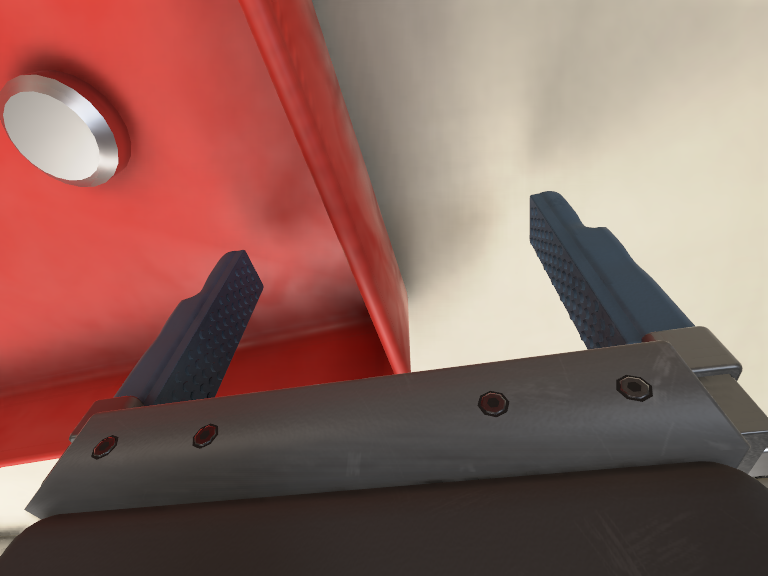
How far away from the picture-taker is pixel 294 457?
62mm

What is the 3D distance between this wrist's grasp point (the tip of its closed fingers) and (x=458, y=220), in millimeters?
43

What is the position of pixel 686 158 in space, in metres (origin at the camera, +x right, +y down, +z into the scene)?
(0.123, -0.053, 0.157)

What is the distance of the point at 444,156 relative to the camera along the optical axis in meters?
0.16

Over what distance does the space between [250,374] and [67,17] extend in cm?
15.6

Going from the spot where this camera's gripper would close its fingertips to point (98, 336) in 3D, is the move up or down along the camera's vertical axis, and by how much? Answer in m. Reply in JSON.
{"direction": "down", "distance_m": 0.045}

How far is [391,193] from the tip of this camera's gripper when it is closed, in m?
0.03

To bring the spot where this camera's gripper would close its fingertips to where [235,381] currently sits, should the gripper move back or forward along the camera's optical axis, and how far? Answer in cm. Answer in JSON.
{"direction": "forward", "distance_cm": 4.4}

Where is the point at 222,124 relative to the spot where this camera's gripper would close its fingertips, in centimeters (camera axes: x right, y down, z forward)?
(-6.2, -4.5, -0.6)

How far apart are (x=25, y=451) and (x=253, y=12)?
0.25 metres

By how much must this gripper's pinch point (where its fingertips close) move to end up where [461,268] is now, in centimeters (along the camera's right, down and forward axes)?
(3.8, 0.7, 3.9)

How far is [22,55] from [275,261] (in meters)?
0.11

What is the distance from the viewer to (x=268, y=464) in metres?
0.06

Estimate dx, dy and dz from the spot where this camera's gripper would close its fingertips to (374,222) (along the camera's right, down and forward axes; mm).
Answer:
(-4, -8, -5)

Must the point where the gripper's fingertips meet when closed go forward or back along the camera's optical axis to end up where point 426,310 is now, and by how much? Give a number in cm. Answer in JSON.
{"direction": "forward", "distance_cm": 5.6}

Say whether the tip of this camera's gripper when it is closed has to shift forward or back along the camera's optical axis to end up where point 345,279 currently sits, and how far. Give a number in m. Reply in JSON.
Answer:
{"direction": "forward", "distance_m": 0.037}

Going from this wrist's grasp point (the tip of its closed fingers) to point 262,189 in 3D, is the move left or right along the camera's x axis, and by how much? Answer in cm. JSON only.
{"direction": "left", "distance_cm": 5.2}

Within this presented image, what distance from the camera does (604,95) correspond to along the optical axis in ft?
0.47

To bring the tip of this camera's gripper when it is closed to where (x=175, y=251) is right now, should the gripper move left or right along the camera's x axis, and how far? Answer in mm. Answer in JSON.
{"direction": "left", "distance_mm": 99}

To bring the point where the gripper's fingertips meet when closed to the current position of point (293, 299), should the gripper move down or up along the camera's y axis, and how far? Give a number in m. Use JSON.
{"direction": "down", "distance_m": 0.023}
